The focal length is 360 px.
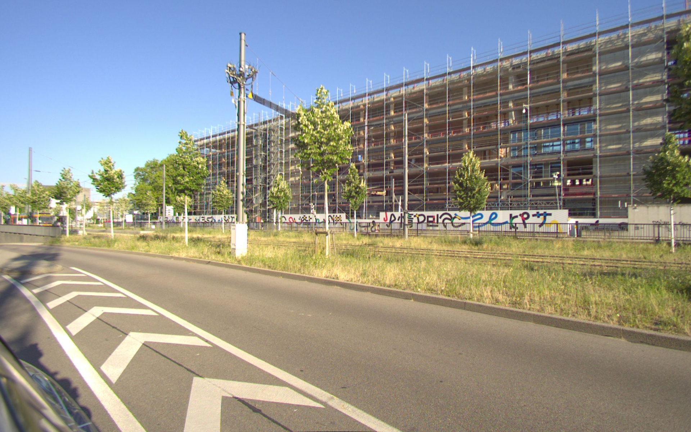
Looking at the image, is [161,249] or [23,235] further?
[23,235]

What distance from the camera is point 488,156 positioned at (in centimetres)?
4828

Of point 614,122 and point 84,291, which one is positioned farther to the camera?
point 614,122

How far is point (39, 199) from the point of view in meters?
37.5

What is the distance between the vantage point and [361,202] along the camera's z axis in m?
30.9

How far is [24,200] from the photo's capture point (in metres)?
36.8

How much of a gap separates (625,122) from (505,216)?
48.5 feet

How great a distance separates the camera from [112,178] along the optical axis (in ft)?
80.8

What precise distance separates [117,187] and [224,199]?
1780cm

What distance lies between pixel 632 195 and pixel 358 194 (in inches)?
1019

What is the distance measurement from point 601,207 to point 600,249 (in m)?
21.5

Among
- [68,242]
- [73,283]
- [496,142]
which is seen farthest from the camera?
[496,142]

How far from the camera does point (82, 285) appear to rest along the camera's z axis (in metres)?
8.40

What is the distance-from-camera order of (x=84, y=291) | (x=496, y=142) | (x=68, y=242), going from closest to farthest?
(x=84, y=291)
(x=68, y=242)
(x=496, y=142)

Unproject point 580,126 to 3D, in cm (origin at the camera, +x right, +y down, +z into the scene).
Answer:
(2520, -899, 3761)

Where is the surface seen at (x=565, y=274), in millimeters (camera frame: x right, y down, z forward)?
(5916, 1525, 9414)

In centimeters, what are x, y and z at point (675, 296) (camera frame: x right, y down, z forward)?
(597, 141, 640)

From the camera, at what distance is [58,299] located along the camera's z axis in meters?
6.92

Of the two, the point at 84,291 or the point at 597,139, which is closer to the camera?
the point at 84,291

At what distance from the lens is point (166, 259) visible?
1426 cm

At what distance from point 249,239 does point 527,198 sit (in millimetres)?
36189

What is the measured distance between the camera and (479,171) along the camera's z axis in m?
24.1

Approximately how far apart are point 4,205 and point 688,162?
71481mm
